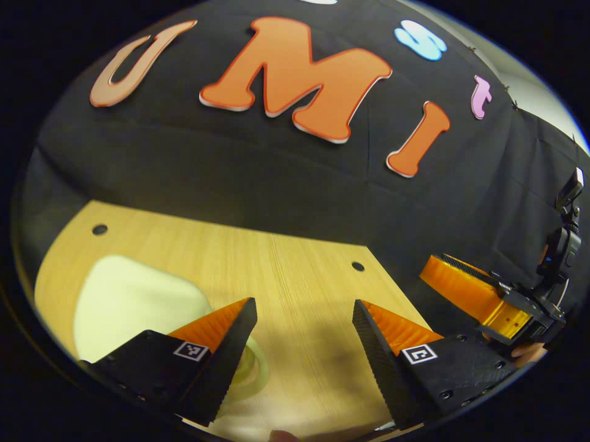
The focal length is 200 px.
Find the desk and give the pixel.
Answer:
(308, 276)

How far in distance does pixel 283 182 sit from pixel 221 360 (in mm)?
507

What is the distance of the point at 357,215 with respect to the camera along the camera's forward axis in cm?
63.2

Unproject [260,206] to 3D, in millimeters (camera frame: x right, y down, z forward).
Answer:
(-103, -49, 582)

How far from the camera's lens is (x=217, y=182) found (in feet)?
1.63

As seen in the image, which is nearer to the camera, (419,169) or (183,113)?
(183,113)

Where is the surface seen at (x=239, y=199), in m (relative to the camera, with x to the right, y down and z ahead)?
(-0.159, -0.070, 0.550)

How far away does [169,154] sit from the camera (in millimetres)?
395

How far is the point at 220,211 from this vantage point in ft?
1.85

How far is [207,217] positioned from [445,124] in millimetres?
798

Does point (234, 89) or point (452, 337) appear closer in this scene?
point (452, 337)

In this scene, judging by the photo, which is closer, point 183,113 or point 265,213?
point 183,113

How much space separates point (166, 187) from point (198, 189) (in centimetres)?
10.2

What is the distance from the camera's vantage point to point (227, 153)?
1.453ft

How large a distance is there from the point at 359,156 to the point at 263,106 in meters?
0.30

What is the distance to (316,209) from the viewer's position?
2.001 ft

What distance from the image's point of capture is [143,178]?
0.42 metres

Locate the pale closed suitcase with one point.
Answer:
[136, 307]

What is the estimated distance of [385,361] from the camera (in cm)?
6.9
